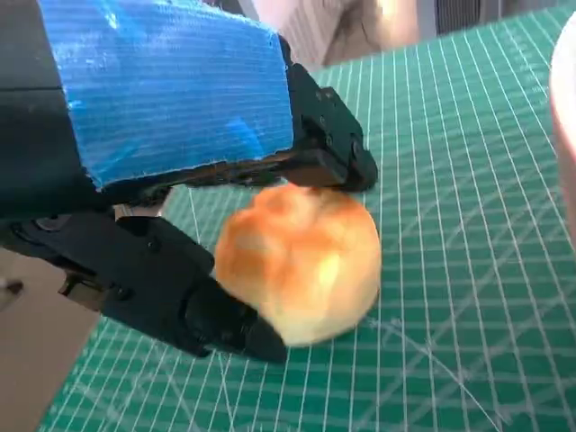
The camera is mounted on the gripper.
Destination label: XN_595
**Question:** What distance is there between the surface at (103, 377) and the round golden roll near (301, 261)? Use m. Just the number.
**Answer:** 0.133

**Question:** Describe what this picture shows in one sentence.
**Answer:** A black gripper with blue tape on it is reaching around a round golden-brown bread roll on a green mat marked with a white grid.

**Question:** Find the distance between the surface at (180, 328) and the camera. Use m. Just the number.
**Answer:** 0.087

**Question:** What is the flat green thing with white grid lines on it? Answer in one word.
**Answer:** Mat

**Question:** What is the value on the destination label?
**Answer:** The destination label is XN_595.

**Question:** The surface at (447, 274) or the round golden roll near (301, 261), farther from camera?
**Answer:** surface at (447, 274)

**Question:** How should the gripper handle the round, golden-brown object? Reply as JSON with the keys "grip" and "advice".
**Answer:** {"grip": "gentle", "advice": "Close the jaws slowly on opposite sides and use light force so it isn't squashed."}

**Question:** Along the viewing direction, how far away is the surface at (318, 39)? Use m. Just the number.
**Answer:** 1.853

